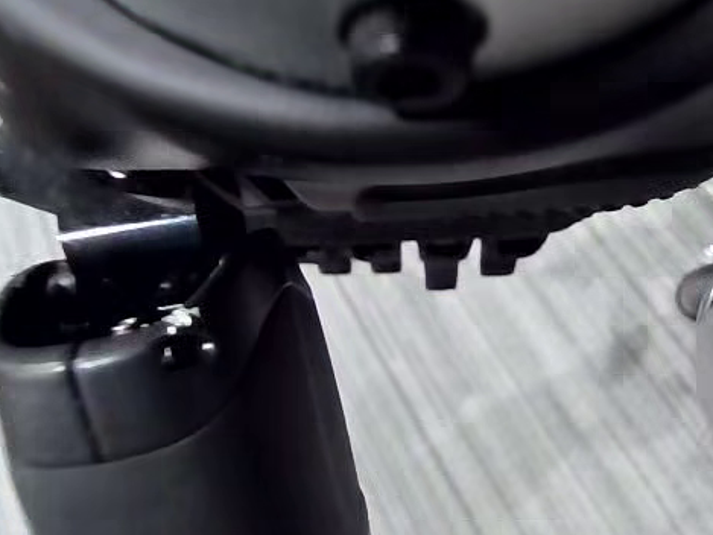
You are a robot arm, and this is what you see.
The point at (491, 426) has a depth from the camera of 0.572 meters.
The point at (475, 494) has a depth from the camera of 0.562 meters.
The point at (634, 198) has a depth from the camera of 0.075 meters.
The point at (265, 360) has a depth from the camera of 0.060 meters.
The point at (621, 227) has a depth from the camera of 0.564 meters.
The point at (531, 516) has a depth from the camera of 0.536 meters.
